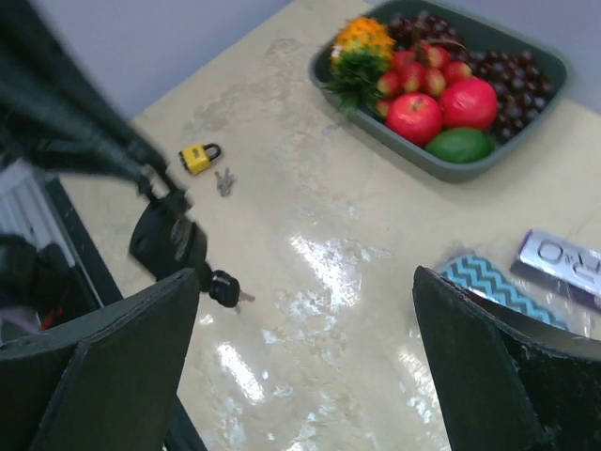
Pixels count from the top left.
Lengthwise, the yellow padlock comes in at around 7.2 cm.
